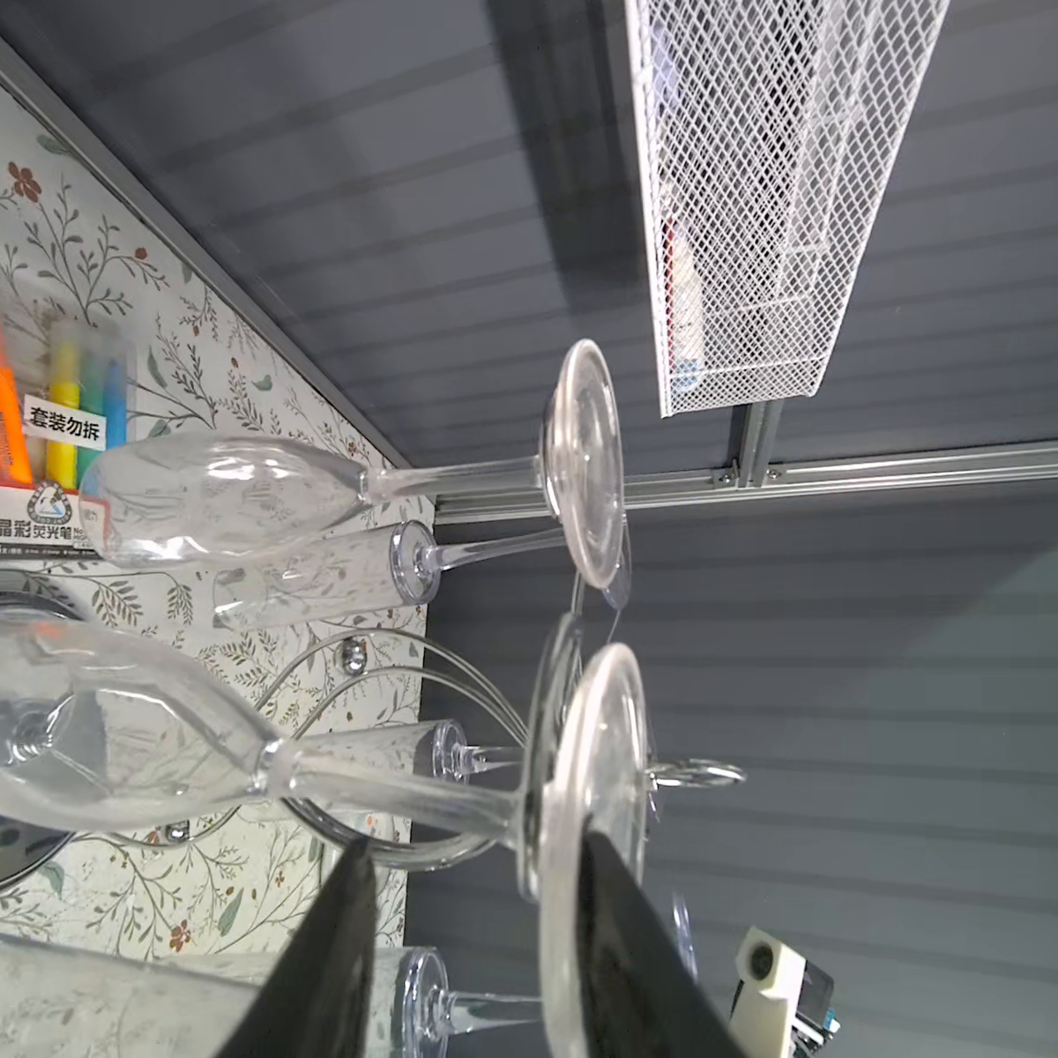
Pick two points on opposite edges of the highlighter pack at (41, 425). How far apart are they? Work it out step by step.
Real size ≈ 12.8 cm
Opposite edges: (39, 558), (43, 321)
Size in pixels = sqrt((43 - 39)^2 + (558 - 321)^2) = 237 px
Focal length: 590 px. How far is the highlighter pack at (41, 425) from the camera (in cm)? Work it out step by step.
Depth = focal length * real size / size in pixels = 590 * 12.8 / 237 = 31.9 cm
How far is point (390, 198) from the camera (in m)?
0.456
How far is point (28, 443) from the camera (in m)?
0.331
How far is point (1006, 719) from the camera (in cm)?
65.3
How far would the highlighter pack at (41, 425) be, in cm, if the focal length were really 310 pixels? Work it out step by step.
Depth = focal length * real size / size in pixels = 310 * 12.8 / 237 = 16.7 cm
